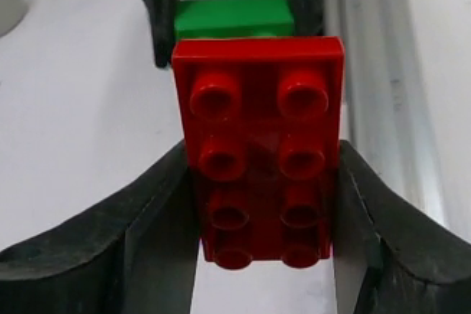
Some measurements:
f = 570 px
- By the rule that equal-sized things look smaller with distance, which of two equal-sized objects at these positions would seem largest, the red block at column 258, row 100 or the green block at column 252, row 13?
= the red block
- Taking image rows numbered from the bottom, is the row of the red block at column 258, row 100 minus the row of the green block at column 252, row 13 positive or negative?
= negative
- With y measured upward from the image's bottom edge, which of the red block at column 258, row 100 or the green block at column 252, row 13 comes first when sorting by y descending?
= the green block
